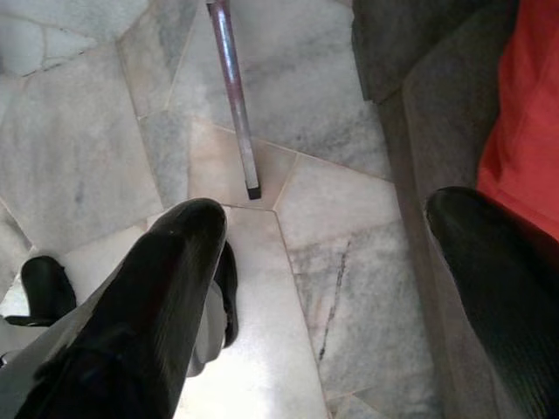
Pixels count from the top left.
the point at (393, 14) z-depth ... 36.4 cm
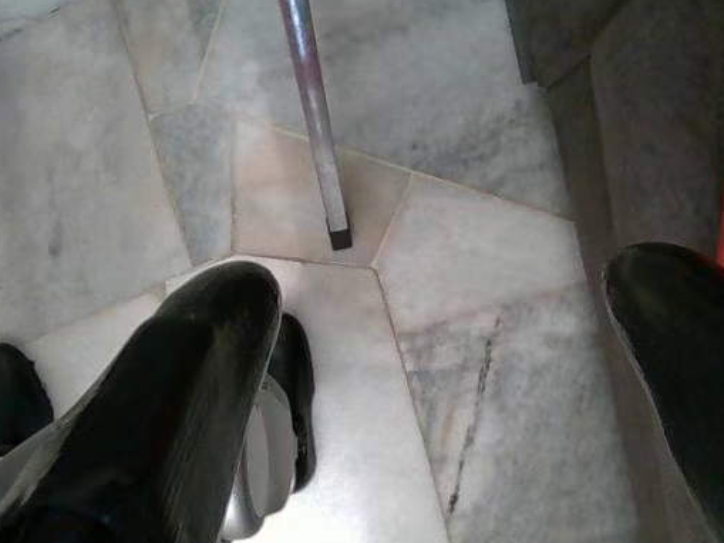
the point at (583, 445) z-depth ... 61.6 cm
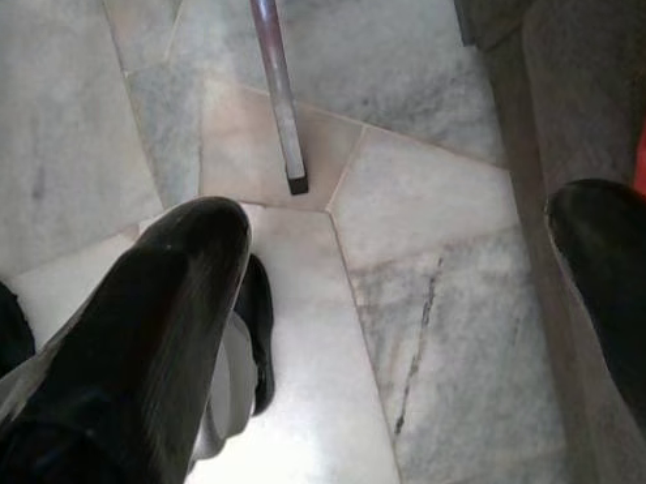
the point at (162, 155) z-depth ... 60.6 cm
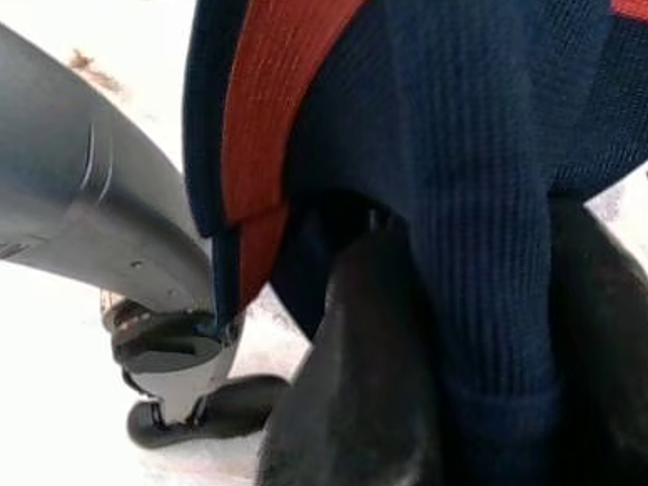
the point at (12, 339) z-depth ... 82.4 cm
